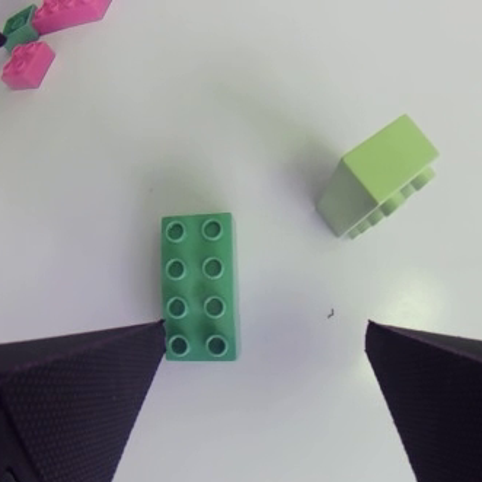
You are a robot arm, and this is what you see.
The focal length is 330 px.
Would moving the lime brick located at [379, 178] left or right bring it to the horizontal centre of the image?
Answer:
Left.
Tell me whether the large green brick located at [198, 286] is left or right of the lime brick located at [379, 178] in the image.
Answer:
Left.
Image question: is the lime brick located at [379, 178] up or down from the large green brick located at [198, 286]?
Answer:
Up.
